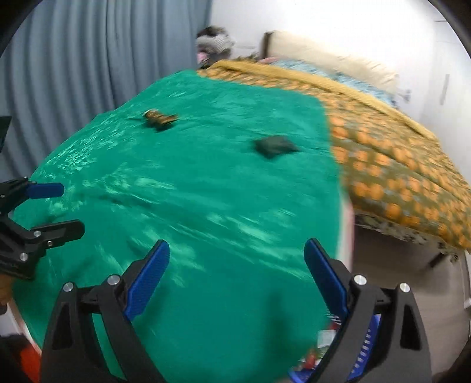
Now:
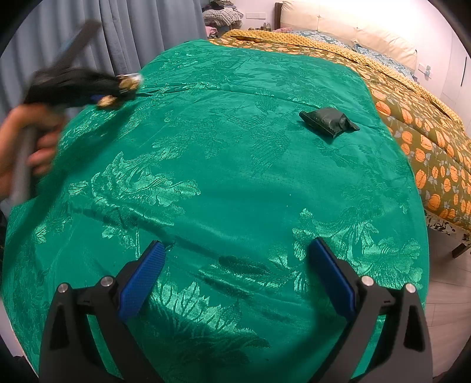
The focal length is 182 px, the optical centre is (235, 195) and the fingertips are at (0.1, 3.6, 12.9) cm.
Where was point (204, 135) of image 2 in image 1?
[179, 155]
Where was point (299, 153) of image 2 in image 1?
[244, 167]
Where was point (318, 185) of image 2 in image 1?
[251, 187]
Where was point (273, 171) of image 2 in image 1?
[221, 181]
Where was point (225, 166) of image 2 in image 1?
[189, 176]
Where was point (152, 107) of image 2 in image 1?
[145, 133]
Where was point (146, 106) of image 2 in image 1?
[141, 131]
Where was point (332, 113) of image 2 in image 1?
[277, 140]
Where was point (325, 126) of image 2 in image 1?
[269, 149]
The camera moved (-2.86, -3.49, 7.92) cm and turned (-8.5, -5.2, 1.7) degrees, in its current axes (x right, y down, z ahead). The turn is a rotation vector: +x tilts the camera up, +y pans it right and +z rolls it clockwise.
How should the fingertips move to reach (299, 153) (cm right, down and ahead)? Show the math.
Same point in image 1: (244, 167)
Lens distortion: too large to triangulate
Estimated depth ~ 16.2 cm
Right of the camera ~ 6.2 cm
Down from the camera ~ -4.0 cm
Offset = (right, down, depth) - fingertips = (6.2, -4.0, 16.2) - (0.1, 3.6, 12.9) = (6.1, -7.6, 3.3) cm
Would the fingertips close on that exact spot? no
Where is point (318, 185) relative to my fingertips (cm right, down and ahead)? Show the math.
Same point in image 1: (251, 187)
Lens distortion: too large to triangulate
Estimated depth ~ 13.7 cm
Right of the camera ~ 6.8 cm
Down from the camera ~ -0.8 cm
Offset = (right, down, depth) - fingertips = (6.8, -0.8, 13.7) - (0.1, 3.6, 12.9) = (6.7, -4.4, 0.8) cm
Would the fingertips close on that exact spot? no
